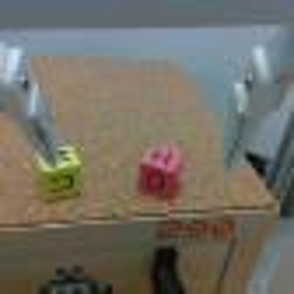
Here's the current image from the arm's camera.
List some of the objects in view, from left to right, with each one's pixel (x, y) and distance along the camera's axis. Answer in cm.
- yellow letter cube: [61, 180]; 33.2 cm
- red letter cube: [159, 169]; 34.2 cm

